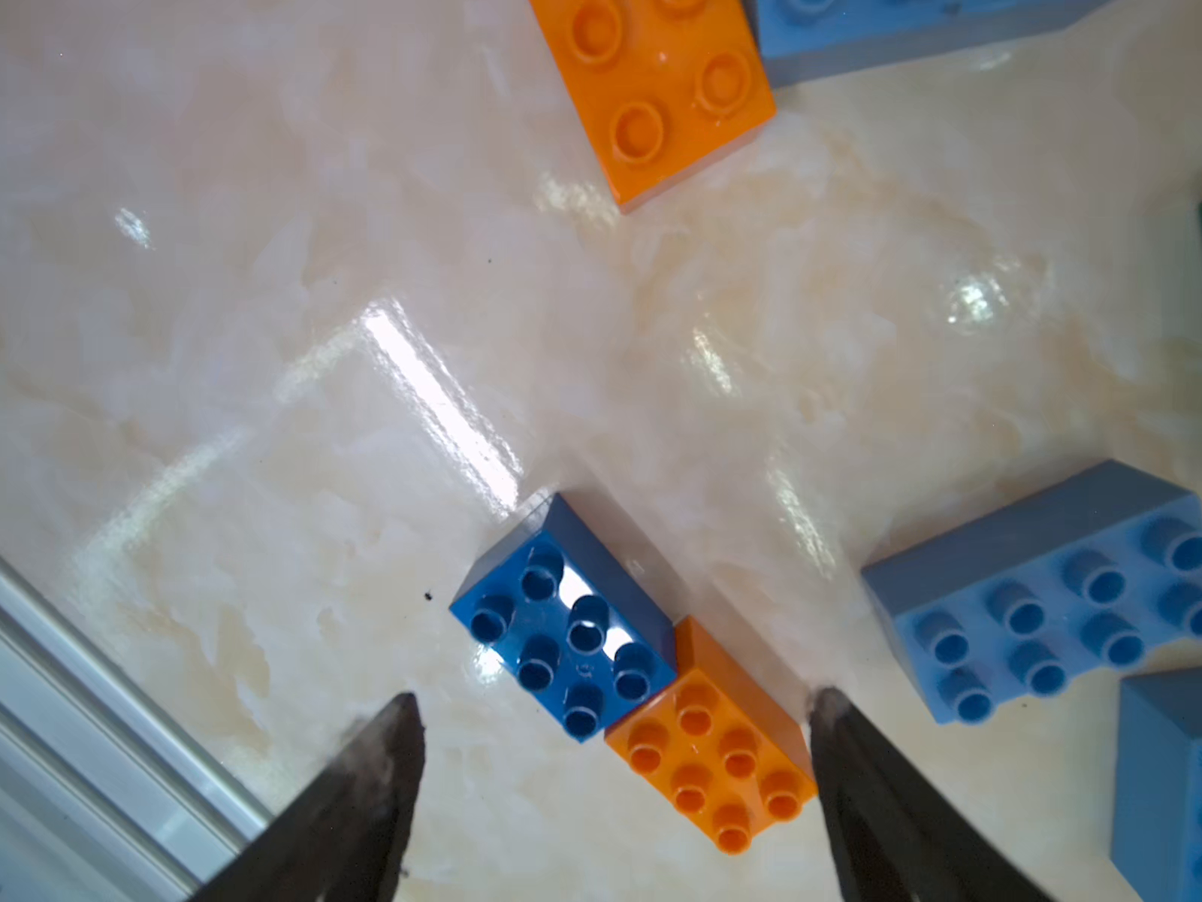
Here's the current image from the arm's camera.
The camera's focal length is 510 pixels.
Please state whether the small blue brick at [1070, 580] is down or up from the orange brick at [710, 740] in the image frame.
Up.
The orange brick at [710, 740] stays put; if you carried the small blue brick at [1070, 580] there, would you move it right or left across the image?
Left.
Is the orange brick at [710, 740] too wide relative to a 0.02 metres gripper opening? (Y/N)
Y.
